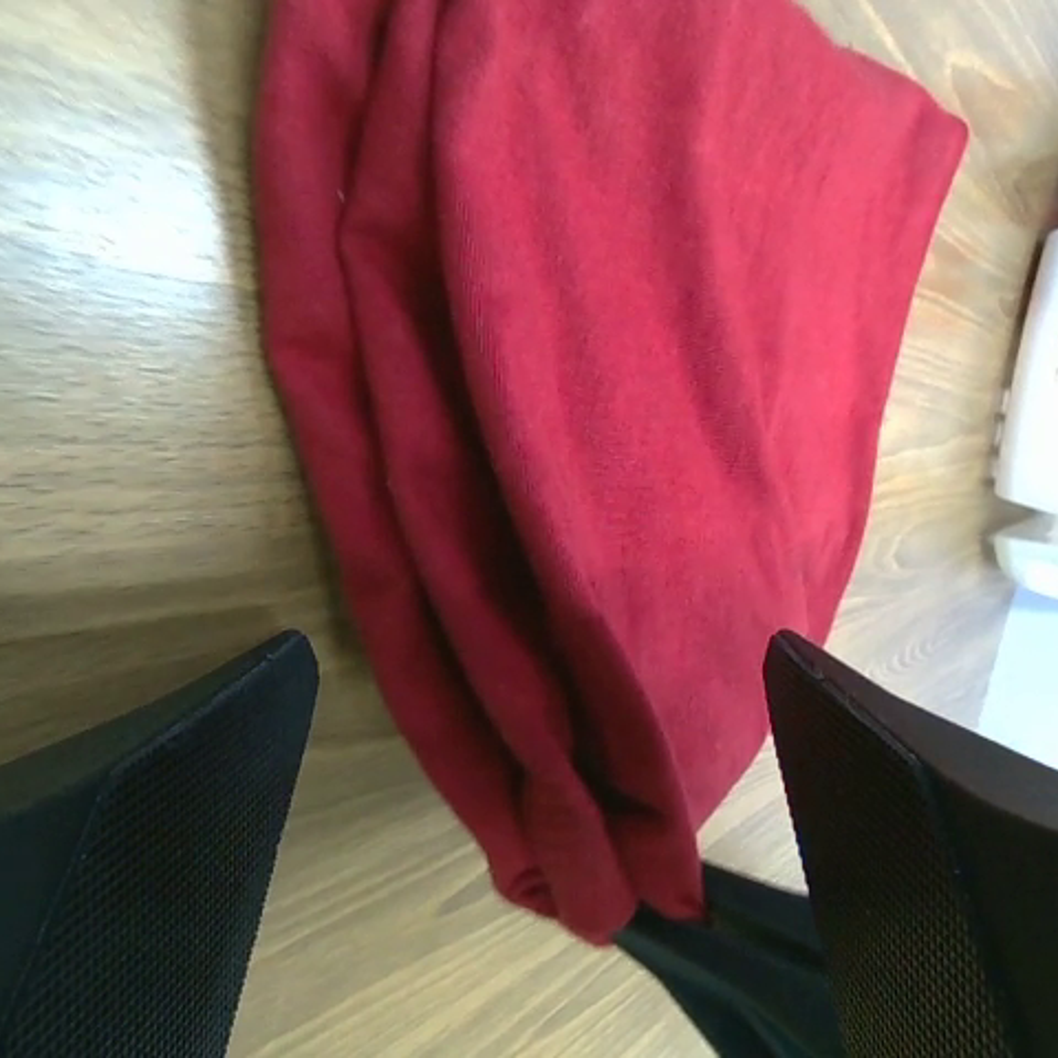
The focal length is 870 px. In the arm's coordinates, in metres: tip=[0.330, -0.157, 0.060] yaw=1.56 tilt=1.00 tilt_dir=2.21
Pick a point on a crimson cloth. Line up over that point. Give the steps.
Crimson cloth: pixel (591, 247)
Spot straight below the gripper: (477, 627)
Gap right in the picture ≈ 0.040 m
Gap up in the picture ≈ 0.064 m
Picture right, in the arm's axes = (cos(yaw), sin(yaw)) = (cos(1.56), sin(1.56)) = (0.011, 1.000)
Picture up, in the arm's axes = (-sin(yaw), cos(yaw)) = (-1.000, 0.011)
Move = gap right × picture right + gap up × picture up = 0.040 × (0.011, 1.000) + 0.064 × (-1.000, 0.011) = (-0.064, 0.041) m
Target = tip + move = (0.330, -0.157) + (-0.064, 0.041) = (0.266, -0.116) m
Distance to move = √((-0.064)² + 0.041²) = 0.076 m
Lined up to begin with (within 0.02 m)? 0.076 ≥ 0.02, so no
